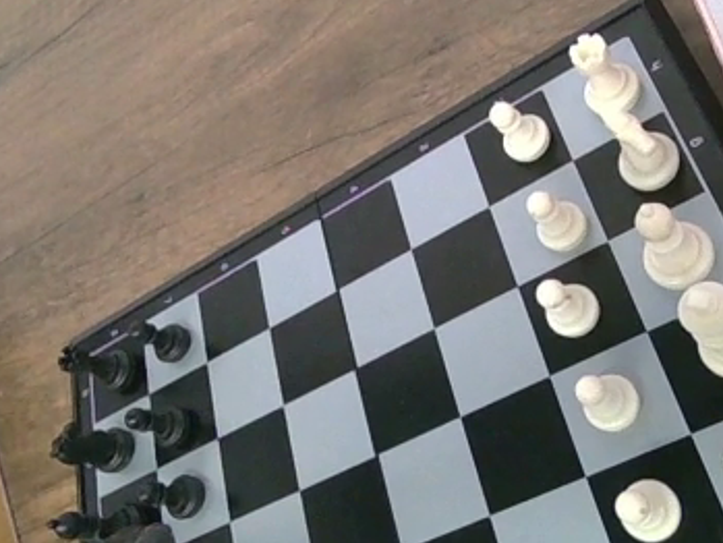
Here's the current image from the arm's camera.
How far does the point at <21, 251> sit from the point at <212, 206> in mm? Format: JSON
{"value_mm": 137}
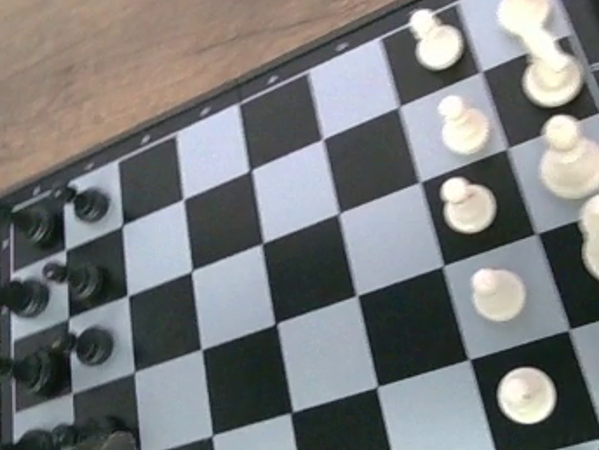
How far does the point at <248, 342> sit from the point at <218, 227> in mm? Format: JSON
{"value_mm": 49}
